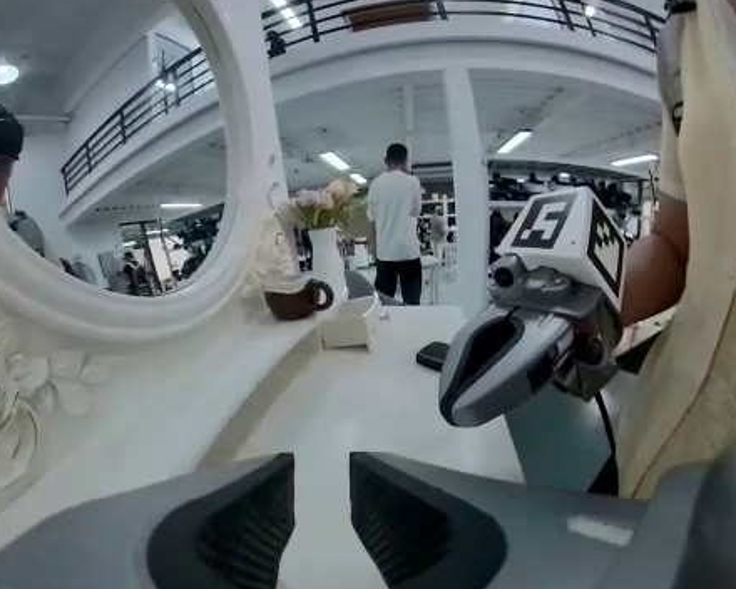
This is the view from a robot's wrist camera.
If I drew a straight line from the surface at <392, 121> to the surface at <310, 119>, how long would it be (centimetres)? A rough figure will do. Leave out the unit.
119
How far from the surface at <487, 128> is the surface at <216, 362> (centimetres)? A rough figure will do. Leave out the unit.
457
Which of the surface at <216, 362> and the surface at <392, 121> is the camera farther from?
surface at <392, 121>
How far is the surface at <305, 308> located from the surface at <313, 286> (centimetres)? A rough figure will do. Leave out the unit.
4
